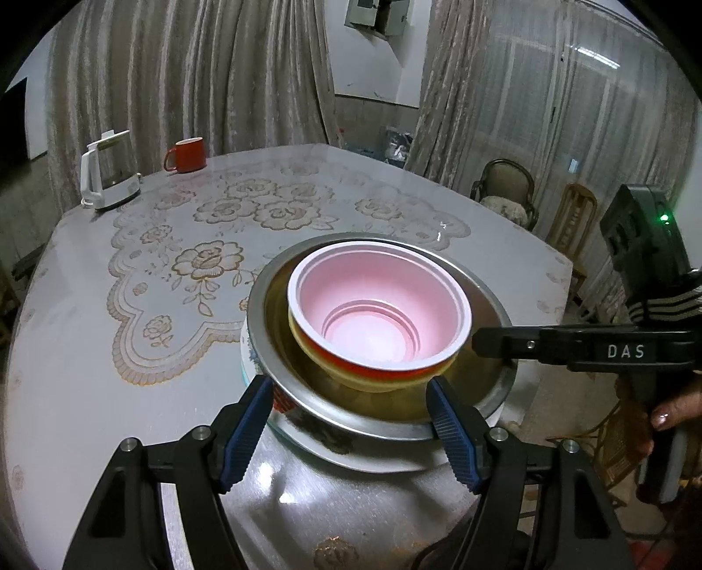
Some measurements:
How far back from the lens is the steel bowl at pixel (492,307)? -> I'd estimate 0.183 m.
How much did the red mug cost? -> Can't tell from the photo
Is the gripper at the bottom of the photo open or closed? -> It's open
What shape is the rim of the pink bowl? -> Round
